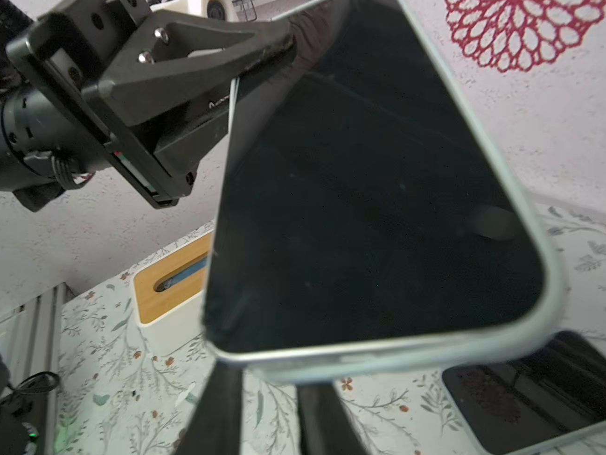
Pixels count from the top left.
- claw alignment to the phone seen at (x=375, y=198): 2 centimetres to the right / 5 centimetres up.
